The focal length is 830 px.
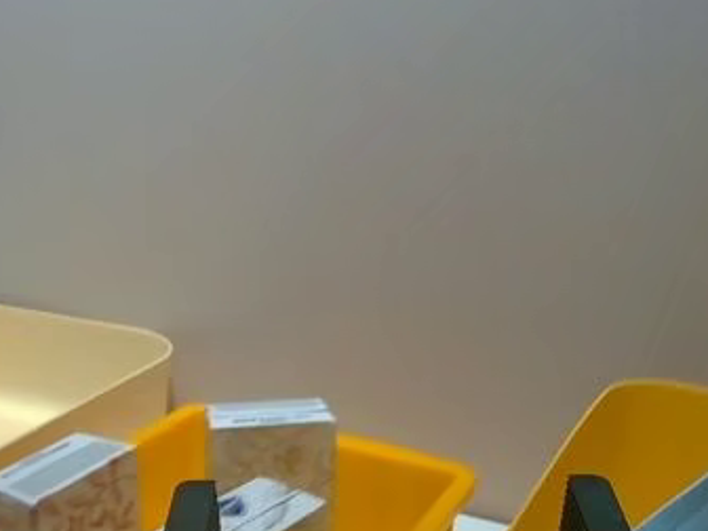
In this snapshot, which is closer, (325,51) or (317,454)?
(317,454)

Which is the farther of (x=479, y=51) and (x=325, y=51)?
(x=325, y=51)

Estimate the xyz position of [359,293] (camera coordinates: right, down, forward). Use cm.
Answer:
(0.3, 1.9, 52.6)

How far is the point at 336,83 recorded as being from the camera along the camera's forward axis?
0.51m

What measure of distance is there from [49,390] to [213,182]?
0.717ft

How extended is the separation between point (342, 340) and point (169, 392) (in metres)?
0.15

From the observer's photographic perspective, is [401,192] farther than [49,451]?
Yes

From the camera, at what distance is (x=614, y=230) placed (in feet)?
1.51

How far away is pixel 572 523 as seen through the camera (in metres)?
0.16

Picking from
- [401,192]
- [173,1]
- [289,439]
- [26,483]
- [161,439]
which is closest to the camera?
[26,483]

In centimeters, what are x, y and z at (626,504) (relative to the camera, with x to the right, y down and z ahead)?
(14.5, 12.7, 43.1)

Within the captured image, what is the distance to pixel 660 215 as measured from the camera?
44.9 cm

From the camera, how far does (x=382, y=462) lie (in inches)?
17.09

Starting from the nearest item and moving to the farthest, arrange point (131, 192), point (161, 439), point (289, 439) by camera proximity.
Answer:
point (289, 439)
point (161, 439)
point (131, 192)

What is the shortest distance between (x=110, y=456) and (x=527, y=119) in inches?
11.19

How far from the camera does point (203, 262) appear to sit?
56.6cm

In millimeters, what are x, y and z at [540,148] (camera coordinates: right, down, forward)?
(103, -64, 467)

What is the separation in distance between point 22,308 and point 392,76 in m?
0.35

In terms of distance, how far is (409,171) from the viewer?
497 millimetres

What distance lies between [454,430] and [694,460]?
0.15 m

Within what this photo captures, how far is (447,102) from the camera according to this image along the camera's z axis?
1.580ft

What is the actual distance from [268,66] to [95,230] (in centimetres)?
18.3

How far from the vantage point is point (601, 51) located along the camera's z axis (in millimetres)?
446
